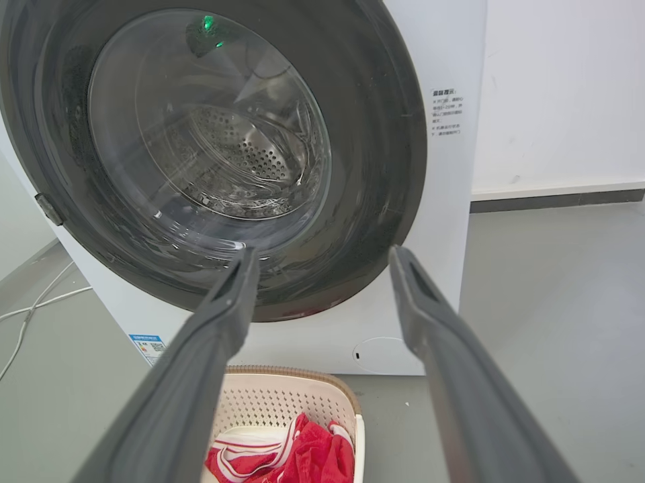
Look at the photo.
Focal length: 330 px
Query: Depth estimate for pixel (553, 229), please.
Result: The distance between the lens and pixel (553, 229) is 0.944 m.
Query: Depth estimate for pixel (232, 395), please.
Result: The distance between the lens and pixel (232, 395) is 0.575 m.
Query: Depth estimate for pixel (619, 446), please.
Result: The distance between the lens and pixel (619, 446) is 0.497 m.
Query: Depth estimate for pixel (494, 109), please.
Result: The distance between the lens and pixel (494, 109) is 0.885 m.
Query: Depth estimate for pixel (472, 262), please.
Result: The distance between the lens and pixel (472, 262) is 0.889 m.
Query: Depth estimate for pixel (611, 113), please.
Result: The distance between the lens and pixel (611, 113) is 0.845 m.
